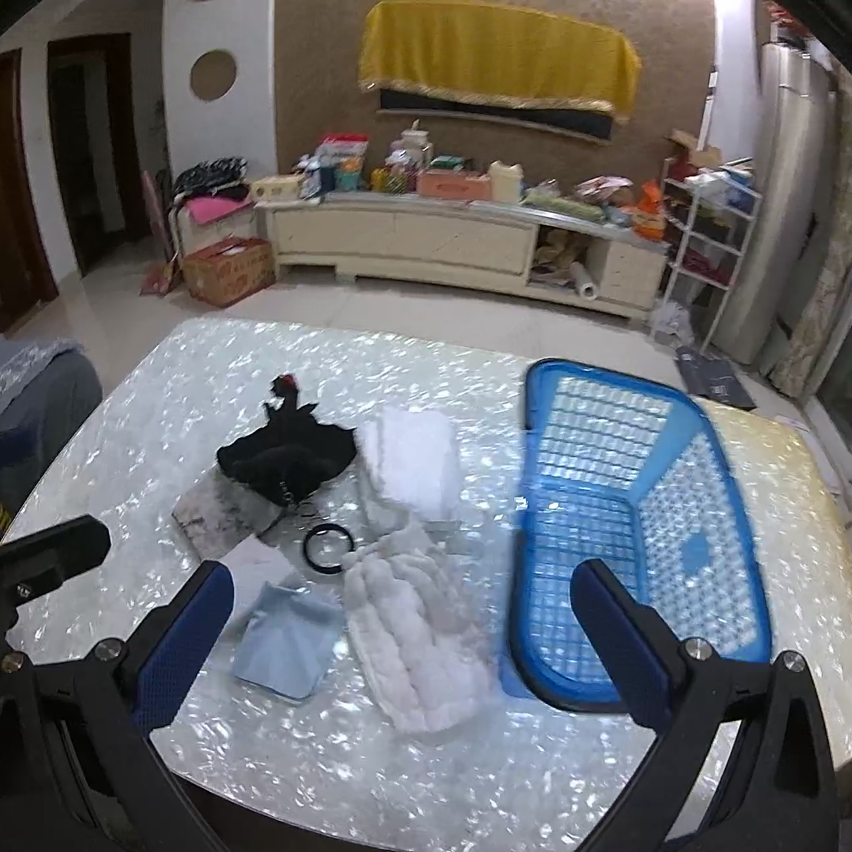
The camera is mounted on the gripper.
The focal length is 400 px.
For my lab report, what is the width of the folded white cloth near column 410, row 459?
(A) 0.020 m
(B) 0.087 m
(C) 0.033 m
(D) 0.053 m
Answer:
B
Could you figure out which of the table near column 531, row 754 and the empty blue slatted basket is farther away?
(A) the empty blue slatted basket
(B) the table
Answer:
A
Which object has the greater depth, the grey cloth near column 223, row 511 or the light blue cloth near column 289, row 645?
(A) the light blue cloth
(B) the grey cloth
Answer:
B
